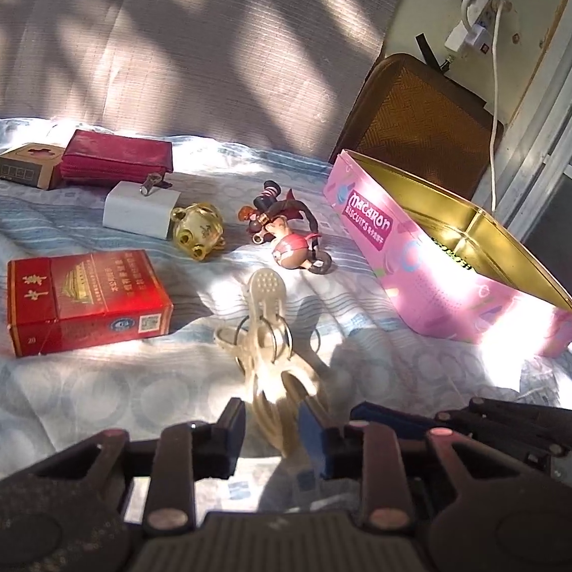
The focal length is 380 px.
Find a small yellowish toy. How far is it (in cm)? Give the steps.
Location: (197, 223)
Endpoints: (172, 234), (223, 229)
Apparent span = √((223 - 172)² + (234 - 229)²) = 51 px
True span ≈ 3.8 cm
Depth = focal length · true span / apparent span = 380 · 3.8 / 51 = 28.3 cm
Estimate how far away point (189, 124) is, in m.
0.452
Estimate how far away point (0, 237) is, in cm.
19.4
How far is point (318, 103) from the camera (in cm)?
48.4
